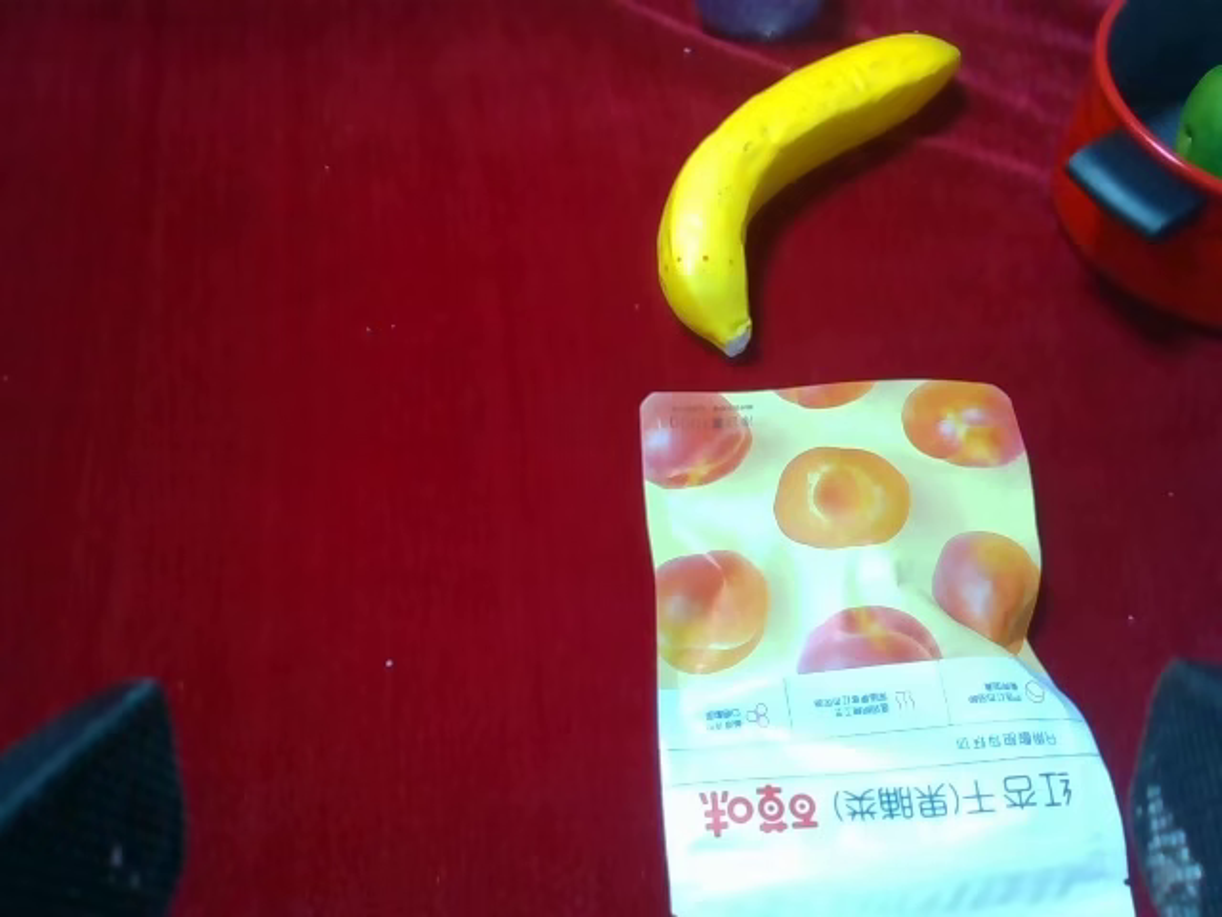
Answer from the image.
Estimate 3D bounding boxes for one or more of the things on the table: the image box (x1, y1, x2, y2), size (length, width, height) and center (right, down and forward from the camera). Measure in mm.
1. yellow banana: [657, 32, 960, 357], [178, 57, 35], [74, -118, 474] mm

